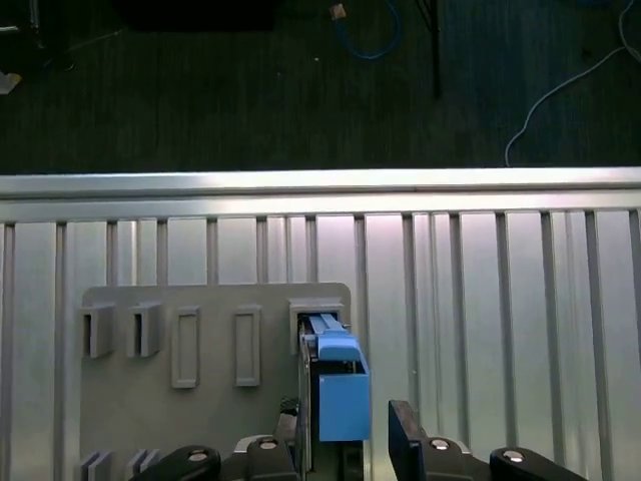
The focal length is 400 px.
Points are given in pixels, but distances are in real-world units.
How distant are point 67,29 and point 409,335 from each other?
4.344ft

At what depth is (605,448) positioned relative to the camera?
325 millimetres

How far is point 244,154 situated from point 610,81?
1173 mm

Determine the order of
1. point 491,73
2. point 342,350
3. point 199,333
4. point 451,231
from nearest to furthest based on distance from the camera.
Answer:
point 342,350 < point 199,333 < point 451,231 < point 491,73

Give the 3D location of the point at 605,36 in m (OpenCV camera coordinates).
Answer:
(0.910, -0.668, 1.253)

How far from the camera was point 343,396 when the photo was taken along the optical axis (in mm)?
160

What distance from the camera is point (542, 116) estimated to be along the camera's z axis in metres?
1.219

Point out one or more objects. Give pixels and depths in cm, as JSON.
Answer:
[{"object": "blue side rail", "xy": [341, 376], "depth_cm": 16.1}]

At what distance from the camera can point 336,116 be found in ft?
3.827

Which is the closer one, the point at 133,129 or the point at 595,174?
the point at 595,174

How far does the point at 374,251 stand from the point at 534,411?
7.39 inches

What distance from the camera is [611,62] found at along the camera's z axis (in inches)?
49.19

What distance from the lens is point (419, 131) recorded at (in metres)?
1.183

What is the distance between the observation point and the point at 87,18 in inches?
44.36

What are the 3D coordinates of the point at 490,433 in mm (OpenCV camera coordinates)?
(139, 154, 321)

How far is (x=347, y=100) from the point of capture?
46.16 inches

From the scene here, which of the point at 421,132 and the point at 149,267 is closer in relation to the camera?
the point at 149,267

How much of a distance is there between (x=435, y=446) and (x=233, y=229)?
9.57 inches
